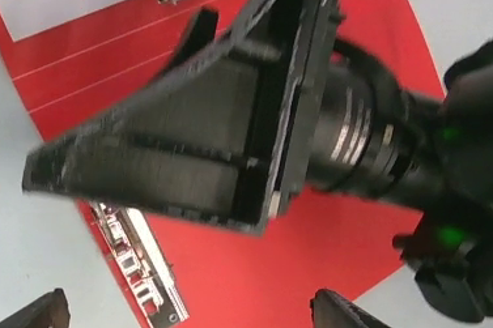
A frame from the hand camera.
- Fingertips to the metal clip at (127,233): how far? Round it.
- ~7 in
